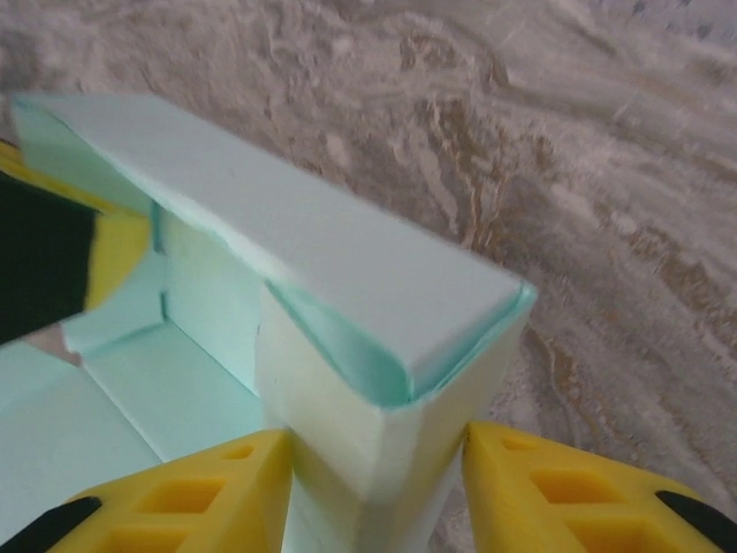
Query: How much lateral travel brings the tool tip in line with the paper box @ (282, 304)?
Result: Left by 1.6 cm
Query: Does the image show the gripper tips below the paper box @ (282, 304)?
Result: Yes
